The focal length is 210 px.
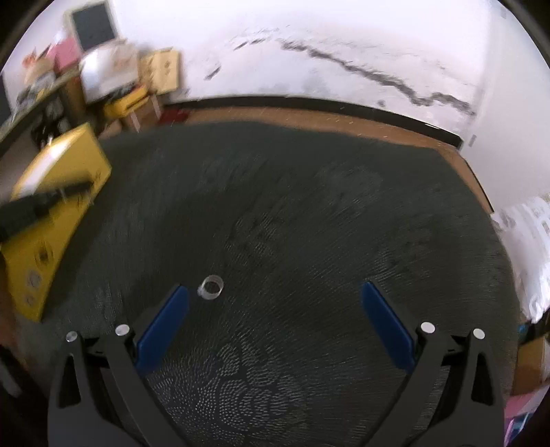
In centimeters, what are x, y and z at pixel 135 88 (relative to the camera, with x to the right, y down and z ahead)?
(-94.2, -91.6, 95.2)

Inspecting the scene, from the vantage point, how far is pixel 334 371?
0.447 feet

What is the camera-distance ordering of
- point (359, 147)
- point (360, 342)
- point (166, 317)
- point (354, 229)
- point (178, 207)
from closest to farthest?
point (166, 317) → point (360, 342) → point (354, 229) → point (178, 207) → point (359, 147)

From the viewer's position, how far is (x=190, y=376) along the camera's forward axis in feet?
0.436

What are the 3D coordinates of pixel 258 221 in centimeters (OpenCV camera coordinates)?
(-1.9, -0.4, 22.6)

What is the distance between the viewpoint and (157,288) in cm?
18.0

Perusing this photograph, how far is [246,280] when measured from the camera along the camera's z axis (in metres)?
0.187

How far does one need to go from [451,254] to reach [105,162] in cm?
54.2

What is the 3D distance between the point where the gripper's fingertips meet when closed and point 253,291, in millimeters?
60

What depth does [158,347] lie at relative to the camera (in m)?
0.069

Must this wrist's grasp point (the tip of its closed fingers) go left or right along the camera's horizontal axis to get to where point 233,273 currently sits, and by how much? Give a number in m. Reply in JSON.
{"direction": "left", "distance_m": 0.041}

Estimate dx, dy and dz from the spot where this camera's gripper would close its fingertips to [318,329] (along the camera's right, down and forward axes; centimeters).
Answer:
(3.4, 5.1, 3.0)

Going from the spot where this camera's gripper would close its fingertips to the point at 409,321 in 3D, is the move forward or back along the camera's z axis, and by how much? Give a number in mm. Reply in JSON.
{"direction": "back", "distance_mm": 61}

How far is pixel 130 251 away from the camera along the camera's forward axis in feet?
0.673

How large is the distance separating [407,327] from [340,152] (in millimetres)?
282

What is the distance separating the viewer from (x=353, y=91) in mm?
1149

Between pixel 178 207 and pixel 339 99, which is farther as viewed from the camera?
pixel 339 99

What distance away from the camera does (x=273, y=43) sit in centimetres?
98.0

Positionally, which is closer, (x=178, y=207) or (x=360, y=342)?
(x=360, y=342)

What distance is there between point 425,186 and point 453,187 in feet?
0.247

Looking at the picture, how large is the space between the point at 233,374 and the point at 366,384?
0.110 meters

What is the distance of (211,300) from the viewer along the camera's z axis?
0.576 ft

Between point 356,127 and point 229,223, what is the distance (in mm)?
1309

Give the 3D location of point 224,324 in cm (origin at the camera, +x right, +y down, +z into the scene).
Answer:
(-4.5, 8.5, 16.3)

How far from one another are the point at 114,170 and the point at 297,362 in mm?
426

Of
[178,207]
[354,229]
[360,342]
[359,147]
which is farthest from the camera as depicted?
[359,147]

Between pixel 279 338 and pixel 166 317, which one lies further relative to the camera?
pixel 279 338
